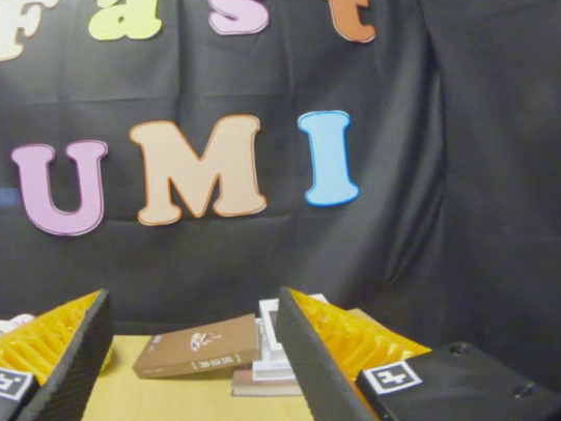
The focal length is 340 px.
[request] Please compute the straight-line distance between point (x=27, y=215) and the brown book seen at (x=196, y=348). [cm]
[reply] 66.5
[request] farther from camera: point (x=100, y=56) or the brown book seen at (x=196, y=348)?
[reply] point (x=100, y=56)
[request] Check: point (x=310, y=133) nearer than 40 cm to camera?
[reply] No.
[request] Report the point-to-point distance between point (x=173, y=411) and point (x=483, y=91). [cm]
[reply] 118.0
